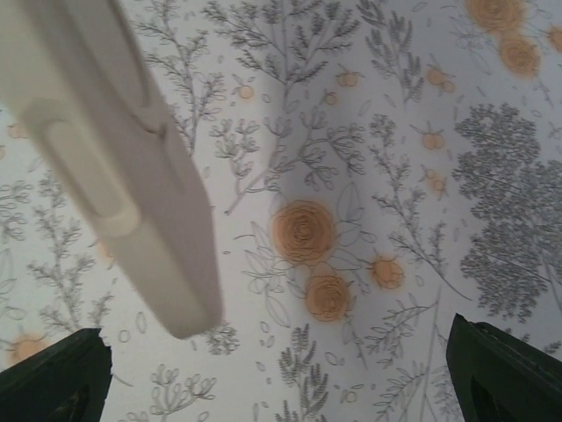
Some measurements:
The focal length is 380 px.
Less than 20 inches from the camera: is that where the surface at (249, 309) is?
a: Yes
b: No
a
The surface at (543, 231) or the surface at (130, 364): which one is nearer the camera?
a: the surface at (130, 364)
b: the surface at (543, 231)
a
Is it the surface at (79, 127) or the surface at (434, 253) that's farther from the camera?
a: the surface at (79, 127)
b: the surface at (434, 253)
b
How far away does the surface at (266, 72) sit from the point where this was shot?
a: 9.6 inches
b: 14.7 inches
a
Where along the depth axis is the surface at (440, 143), counting from the camera?
a: 9.8 inches
b: 3.0 inches
c: 4.4 inches
d: 6.6 inches
a
what's the real distance the surface at (130, 364) to the surface at (434, 253)
a: 7.4 inches
b: 12.1 inches
c: 19.8 inches
d: 32.4 inches
a
dist the surface at (249, 309) to the surface at (266, 72)?
a: 12.0 inches
b: 5.9 inches
b
